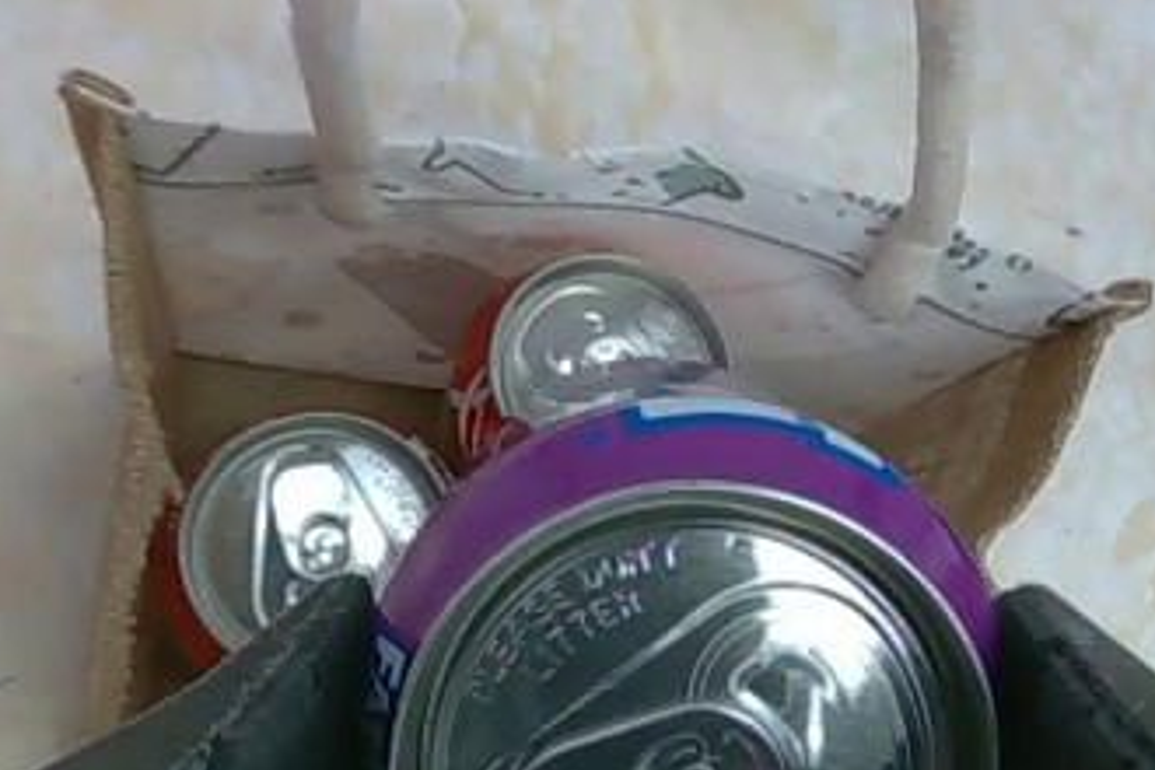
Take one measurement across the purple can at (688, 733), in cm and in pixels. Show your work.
Actual size ≈ 5.2 cm
Edge pixels: (390, 733), (992, 733)
Size in pixels = 992 - 390 = 602 px
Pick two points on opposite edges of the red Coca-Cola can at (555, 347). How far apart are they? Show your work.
Actual size ≈ 5.8 cm
Edge pixels: (448, 390), (692, 293)
Size in pixels = √((692 - 448)² + (390 - 293)²) = 263 px
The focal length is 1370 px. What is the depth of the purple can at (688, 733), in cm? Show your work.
Distance = focal length × actual size / size in pixels = 1370 × 5.2 / 602 = 11.8 cm
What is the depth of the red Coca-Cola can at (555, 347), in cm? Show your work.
Distance = focal length × actual size / size in pixels = 1370 × 5.8 / 263 = 30.2 cm
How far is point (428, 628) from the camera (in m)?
0.118
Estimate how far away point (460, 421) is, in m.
0.298
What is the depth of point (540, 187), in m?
0.276
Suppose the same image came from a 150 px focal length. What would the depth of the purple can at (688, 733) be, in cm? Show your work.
Distance = focal length × actual size / size in pixels = 150 × 5.2 / 602 = 1.3 cm
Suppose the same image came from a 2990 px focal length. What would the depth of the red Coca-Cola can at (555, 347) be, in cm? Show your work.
Distance = focal length × actual size / size in pixels = 2990 × 5.8 / 263 = 65.9 cm
